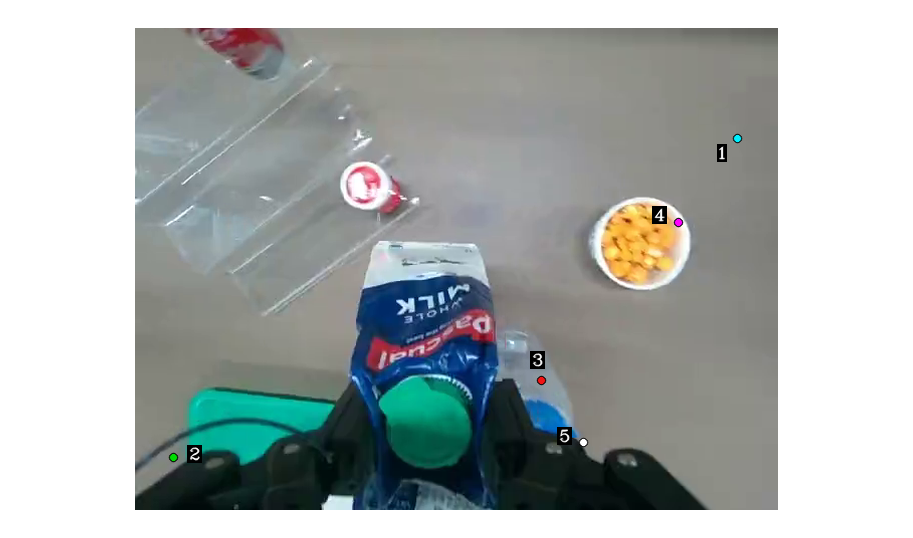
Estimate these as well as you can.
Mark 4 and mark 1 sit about 6.8 inches from each other.
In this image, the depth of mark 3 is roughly 15.6 inches.
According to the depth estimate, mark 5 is 23.3 inches from the camera.
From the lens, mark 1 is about 21.1 inches away.
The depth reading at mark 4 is 19.1 inches.
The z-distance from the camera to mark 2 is 24.5 inches.
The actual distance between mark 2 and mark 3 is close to 24.4 inches.
